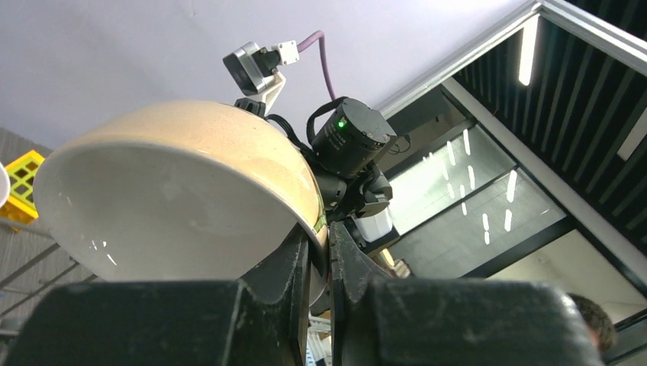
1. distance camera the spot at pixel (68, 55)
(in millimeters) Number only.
465
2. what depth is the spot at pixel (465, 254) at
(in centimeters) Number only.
373.6
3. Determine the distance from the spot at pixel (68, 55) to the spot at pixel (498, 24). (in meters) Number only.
0.802
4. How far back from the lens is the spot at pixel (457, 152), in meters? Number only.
4.108
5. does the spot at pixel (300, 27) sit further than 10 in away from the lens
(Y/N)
Y
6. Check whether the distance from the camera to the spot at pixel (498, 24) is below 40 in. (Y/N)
Y
